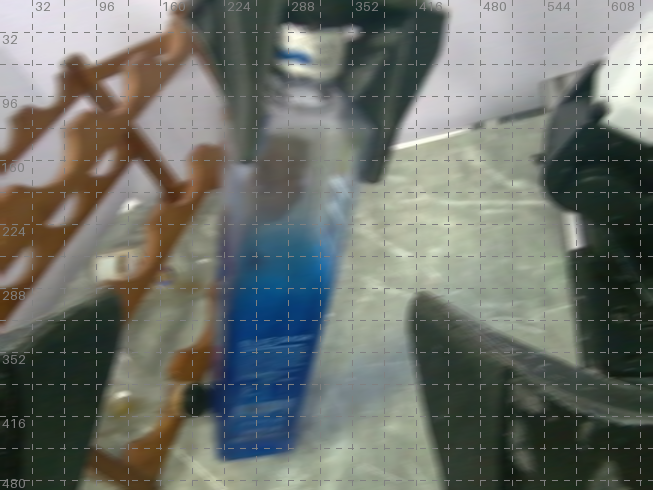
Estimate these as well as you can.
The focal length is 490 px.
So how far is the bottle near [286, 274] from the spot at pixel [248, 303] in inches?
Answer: ~1.1 inches
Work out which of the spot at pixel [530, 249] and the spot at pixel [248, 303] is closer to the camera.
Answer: the spot at pixel [248, 303]
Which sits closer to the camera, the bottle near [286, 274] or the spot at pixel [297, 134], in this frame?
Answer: the spot at pixel [297, 134]
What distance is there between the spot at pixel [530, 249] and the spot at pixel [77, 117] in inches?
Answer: ~15.8 inches
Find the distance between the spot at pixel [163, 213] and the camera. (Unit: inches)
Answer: ~17.9 inches
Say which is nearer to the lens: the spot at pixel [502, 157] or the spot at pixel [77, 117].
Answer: the spot at pixel [77, 117]
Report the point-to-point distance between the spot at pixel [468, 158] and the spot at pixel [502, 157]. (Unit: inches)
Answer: ~1.4 inches
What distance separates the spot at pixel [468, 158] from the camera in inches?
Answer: ~22.2 inches
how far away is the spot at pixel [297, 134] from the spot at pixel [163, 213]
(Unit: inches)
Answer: ~11.2 inches
